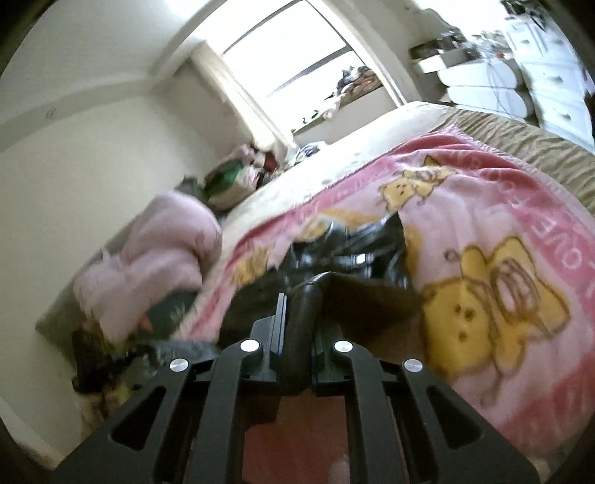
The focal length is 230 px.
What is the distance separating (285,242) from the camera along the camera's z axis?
29.64 inches

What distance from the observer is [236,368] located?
6.4 cm

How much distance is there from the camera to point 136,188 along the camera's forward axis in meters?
1.974

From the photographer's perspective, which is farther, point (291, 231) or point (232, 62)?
point (232, 62)

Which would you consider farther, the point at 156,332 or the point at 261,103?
the point at 261,103

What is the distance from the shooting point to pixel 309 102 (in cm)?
274.5

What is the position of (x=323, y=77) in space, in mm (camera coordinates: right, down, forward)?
(399, -2392, 2612)

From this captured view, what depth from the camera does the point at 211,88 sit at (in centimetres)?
245.7

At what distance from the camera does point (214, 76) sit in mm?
2225

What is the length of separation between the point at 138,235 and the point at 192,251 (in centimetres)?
28.6

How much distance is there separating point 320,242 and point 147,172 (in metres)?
2.500

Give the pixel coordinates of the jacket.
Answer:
(356, 253)

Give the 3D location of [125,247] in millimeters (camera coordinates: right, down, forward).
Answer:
(-852, 14, 913)

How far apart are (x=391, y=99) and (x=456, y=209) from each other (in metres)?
2.693

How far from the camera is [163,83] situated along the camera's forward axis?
2.373 meters

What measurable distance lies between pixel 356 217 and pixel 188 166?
274.6 centimetres

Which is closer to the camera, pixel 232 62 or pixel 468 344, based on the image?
pixel 468 344

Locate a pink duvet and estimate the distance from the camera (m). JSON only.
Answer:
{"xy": [156, 253], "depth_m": 0.873}

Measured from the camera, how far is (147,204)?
2.040m
